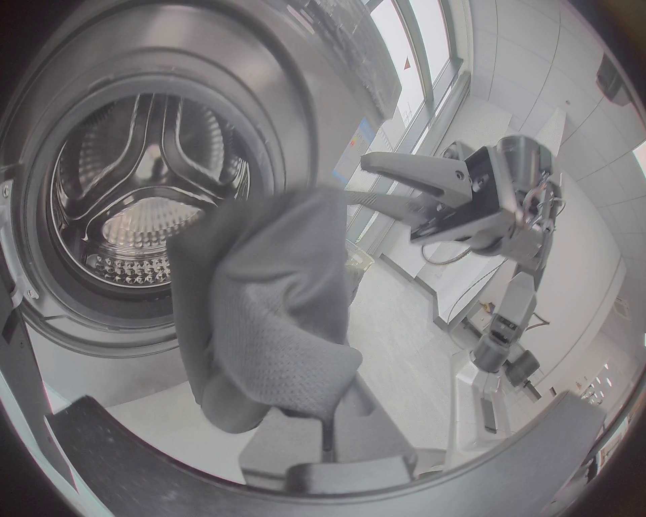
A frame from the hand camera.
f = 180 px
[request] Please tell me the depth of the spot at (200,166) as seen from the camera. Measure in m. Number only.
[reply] 0.356
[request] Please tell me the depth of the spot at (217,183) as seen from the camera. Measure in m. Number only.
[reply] 0.432
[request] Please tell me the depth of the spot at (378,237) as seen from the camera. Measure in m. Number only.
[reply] 2.064
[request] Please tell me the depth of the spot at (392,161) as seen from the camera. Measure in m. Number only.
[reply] 0.080
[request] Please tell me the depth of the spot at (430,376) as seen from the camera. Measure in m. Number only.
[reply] 0.839
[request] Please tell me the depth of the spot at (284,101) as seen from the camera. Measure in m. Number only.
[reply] 0.150
